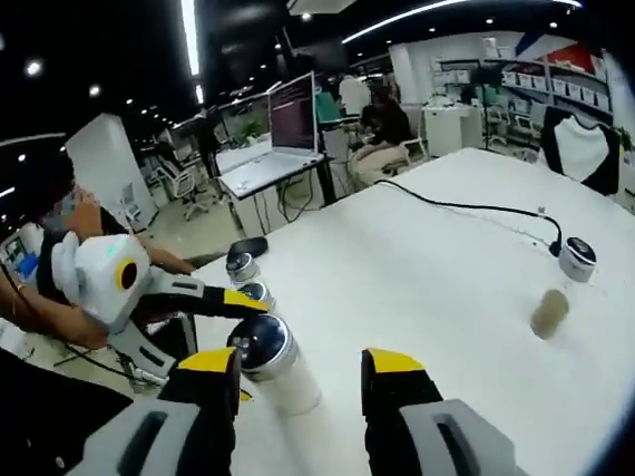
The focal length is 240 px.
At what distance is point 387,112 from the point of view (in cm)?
175.4

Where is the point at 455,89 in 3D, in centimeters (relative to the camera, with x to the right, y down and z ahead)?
(321.1, -338.9, 388.0)

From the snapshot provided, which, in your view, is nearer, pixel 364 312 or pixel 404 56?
pixel 364 312

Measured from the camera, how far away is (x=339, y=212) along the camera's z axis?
1.944 ft

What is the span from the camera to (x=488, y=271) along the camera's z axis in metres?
0.306

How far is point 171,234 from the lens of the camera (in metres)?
3.092

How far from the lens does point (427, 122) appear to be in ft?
9.105

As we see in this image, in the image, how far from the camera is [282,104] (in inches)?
28.02

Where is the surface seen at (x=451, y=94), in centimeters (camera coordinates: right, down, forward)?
(318.7, -334.6, 404.1)

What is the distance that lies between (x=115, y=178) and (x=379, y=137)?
4.080 metres

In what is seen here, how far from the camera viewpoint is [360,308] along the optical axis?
32.3 centimetres

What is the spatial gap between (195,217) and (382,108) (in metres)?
3.097

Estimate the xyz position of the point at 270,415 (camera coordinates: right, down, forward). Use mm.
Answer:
(-50, 203, 208)

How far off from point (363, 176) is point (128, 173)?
4.264 meters

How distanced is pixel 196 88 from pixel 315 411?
211.88 inches

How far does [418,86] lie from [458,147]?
2851 mm

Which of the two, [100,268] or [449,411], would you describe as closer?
[449,411]

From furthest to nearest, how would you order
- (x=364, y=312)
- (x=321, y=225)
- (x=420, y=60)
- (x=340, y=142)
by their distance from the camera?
1. (x=420, y=60)
2. (x=340, y=142)
3. (x=321, y=225)
4. (x=364, y=312)

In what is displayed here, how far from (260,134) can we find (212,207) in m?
1.439

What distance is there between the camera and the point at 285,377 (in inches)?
6.34

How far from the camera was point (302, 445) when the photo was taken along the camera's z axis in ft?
0.562

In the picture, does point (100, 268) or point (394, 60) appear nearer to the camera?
point (100, 268)

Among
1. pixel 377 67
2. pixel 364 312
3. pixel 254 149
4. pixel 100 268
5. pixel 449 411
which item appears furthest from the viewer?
pixel 377 67
